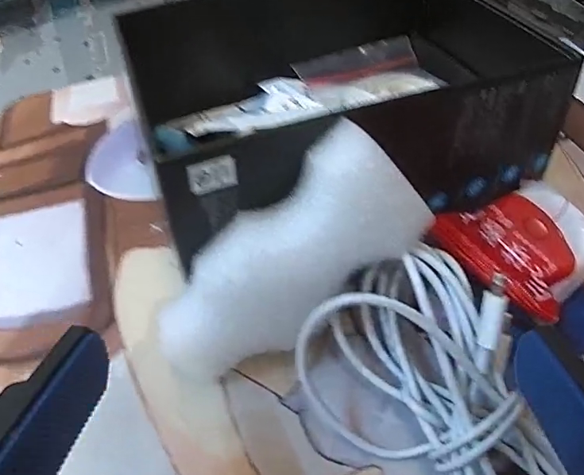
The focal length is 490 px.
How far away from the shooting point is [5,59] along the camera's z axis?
34.2 centimetres

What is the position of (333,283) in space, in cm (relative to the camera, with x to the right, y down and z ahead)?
(1.2, 1.4, 14.6)

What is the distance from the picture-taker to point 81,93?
0.288 m

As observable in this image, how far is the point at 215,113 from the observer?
24.7cm

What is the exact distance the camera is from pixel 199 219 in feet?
0.472

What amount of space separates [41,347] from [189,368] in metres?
0.064

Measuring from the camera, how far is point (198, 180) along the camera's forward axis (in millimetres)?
134

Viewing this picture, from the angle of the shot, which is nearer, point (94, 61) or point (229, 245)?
point (229, 245)

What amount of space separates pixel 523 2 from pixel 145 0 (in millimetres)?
381

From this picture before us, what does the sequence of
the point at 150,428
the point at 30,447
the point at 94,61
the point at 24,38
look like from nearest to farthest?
the point at 30,447
the point at 150,428
the point at 94,61
the point at 24,38

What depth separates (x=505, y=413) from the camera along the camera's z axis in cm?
12.1

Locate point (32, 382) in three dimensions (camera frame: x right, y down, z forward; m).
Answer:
(-0.051, 0.030, 0.084)

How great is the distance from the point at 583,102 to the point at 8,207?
0.357 meters

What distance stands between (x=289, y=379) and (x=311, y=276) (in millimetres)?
43

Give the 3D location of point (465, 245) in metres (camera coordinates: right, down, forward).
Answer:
(0.066, 0.004, 0.180)

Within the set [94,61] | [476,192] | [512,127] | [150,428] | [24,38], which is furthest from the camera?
[24,38]

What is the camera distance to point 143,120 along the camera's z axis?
0.139 metres

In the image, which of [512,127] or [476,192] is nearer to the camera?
[512,127]

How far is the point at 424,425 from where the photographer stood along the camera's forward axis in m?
0.138

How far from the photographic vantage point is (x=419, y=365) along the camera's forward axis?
160 millimetres

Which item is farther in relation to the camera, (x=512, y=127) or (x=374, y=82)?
(x=374, y=82)

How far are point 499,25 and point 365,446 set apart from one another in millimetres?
195

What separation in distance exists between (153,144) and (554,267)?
0.144 metres
